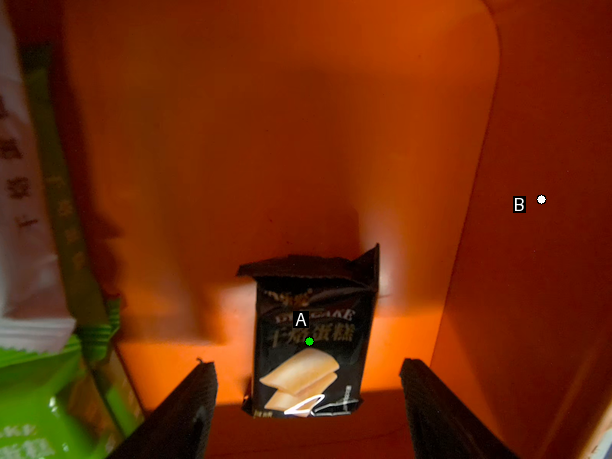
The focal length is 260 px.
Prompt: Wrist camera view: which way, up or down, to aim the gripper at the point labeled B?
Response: up

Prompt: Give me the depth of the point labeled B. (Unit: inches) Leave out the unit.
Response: 2.8

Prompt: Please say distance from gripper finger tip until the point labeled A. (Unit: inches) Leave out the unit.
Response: 0.5

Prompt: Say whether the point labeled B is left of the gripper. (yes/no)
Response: no

